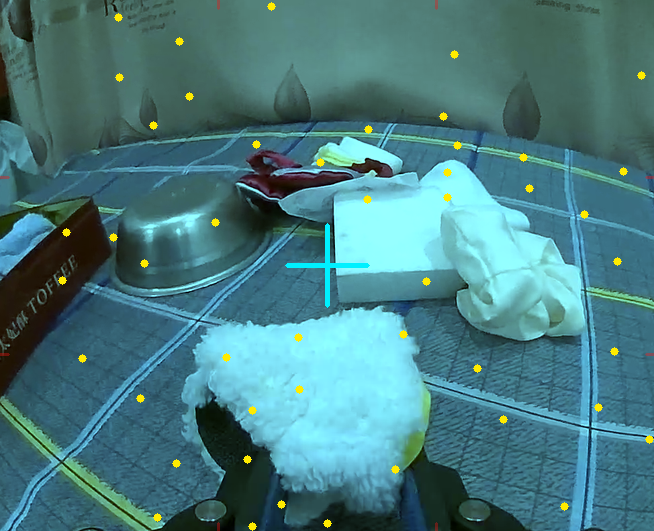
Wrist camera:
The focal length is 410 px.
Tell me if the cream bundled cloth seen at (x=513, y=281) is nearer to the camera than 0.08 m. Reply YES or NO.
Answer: NO.
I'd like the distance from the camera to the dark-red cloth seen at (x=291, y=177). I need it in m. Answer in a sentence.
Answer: Looking through the camera, the dark-red cloth seen at (x=291, y=177) is about 0.285 m away.
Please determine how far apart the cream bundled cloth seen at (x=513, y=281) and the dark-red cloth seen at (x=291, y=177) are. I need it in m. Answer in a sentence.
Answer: The straight-line distance between the cream bundled cloth seen at (x=513, y=281) and the dark-red cloth seen at (x=291, y=177) is 0.173 m.
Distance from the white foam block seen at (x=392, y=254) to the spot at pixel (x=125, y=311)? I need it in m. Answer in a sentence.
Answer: Between the spot at pixel (x=125, y=311) and the white foam block seen at (x=392, y=254), the distance is 0.167 m.
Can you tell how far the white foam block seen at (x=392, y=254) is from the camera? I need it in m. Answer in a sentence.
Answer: Relative to the camera, the white foam block seen at (x=392, y=254) sits at a depth of 0.217 m.
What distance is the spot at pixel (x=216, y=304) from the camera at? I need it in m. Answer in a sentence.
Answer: From the lens, the spot at pixel (x=216, y=304) is about 0.236 m away.
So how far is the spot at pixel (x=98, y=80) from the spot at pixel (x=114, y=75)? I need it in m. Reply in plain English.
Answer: Straight-line distance, the spot at pixel (x=98, y=80) to the spot at pixel (x=114, y=75): 0.038 m.
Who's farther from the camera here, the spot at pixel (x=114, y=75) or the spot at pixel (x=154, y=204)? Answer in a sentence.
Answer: Of the spot at pixel (x=114, y=75) and the spot at pixel (x=154, y=204), the more remote from the camera is the spot at pixel (x=114, y=75).
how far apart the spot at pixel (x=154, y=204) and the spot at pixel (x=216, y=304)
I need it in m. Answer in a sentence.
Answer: The vector from the spot at pixel (x=154, y=204) to the spot at pixel (x=216, y=304) has a length of 0.103 m.
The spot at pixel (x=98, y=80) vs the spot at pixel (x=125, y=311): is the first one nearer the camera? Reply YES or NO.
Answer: NO.
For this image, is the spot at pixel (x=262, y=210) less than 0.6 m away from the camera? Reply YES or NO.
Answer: YES.
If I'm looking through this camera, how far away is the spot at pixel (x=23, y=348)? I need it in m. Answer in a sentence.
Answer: The camera sees the spot at pixel (x=23, y=348) at a depth of 0.207 m.
